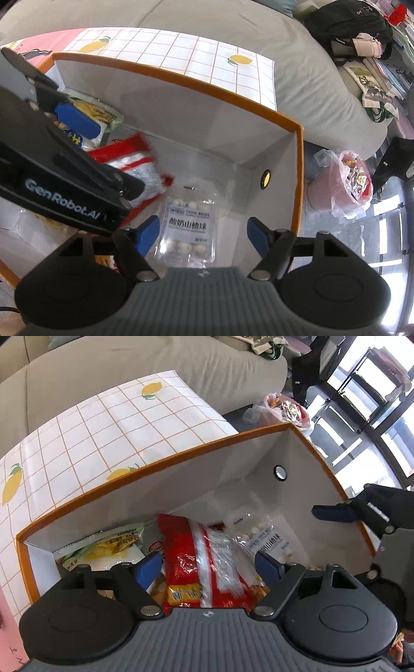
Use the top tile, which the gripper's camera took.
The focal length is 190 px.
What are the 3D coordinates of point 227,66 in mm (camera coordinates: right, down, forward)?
(49, -222, 355)

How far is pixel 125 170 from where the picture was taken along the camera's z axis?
0.177 m

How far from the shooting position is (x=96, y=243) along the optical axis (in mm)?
77

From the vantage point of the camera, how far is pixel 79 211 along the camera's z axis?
7.1 centimetres

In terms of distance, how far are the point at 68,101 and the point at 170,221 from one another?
0.495ft

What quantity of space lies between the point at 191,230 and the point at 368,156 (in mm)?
899

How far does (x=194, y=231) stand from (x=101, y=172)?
0.437 feet

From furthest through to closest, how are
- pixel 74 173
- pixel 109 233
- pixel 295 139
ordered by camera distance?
pixel 295 139
pixel 109 233
pixel 74 173

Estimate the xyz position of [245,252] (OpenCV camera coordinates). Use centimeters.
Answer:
(4.6, 8.4, 19.6)

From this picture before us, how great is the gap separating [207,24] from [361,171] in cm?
73.3

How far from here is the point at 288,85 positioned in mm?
494

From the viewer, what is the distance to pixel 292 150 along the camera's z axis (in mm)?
170

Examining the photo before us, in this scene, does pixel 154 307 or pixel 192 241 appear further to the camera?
pixel 192 241

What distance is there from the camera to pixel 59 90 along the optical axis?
7.41 inches

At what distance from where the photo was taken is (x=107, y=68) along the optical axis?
6.22 inches

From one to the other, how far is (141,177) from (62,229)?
0.110m

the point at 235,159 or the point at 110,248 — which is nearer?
the point at 110,248

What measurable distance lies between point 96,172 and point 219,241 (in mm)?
176

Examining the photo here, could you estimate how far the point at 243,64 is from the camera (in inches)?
14.60

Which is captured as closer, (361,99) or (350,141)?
(361,99)

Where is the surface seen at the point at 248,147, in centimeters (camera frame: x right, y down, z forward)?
(5.1, -3.1, 22.0)

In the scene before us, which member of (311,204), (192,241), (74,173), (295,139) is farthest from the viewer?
(311,204)

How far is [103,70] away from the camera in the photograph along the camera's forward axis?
0.524 ft
